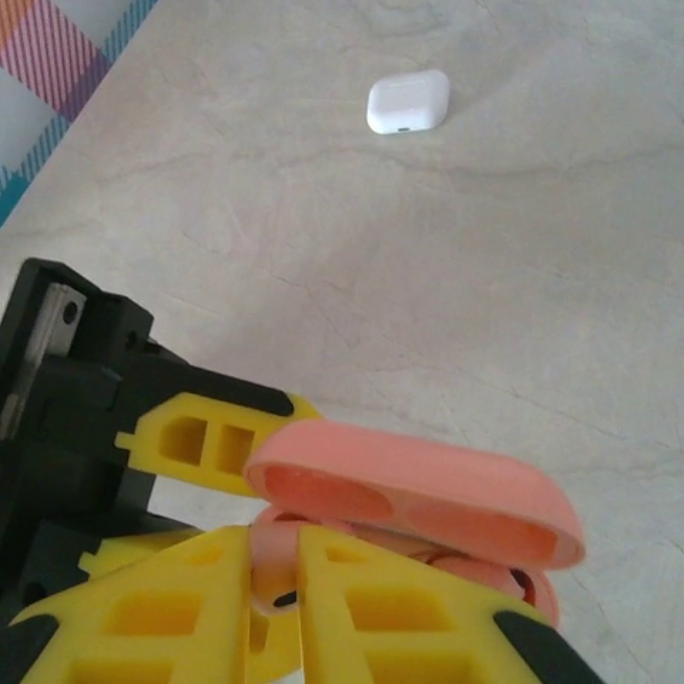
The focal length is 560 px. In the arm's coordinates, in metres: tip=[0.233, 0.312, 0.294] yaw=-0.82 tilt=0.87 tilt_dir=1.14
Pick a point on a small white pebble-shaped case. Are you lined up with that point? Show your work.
Small white pebble-shaped case: at (408, 103)
Going straight down, the gripper lands at: (297, 552)
Offset right in the picture ≈ -0.001 m
Offset up in the picture ≈ 0.301 m
Picture right, in the arm's axes = (cos(yaw), sin(yaw)) = (cos(-0.82), sin(-0.82)) = (0.682, -0.731)
Picture up, in the arm's axes = (-sin(yaw), cos(yaw)) = (0.731, 0.682)
Move = offset right · picture right + offset up · picture up = -0.001 · (0.682, -0.731) + 0.301 · (0.731, 0.682) = (0.219, 0.206) m
Goal = tip + move = (0.233, 0.312) + (0.219, 0.206) = (0.452, 0.518) m
Distance to move = √(0.219² + 0.206²) = 0.301 m
Lined up (within 0.02 m)? 0.301 ≥ 0.02, so no
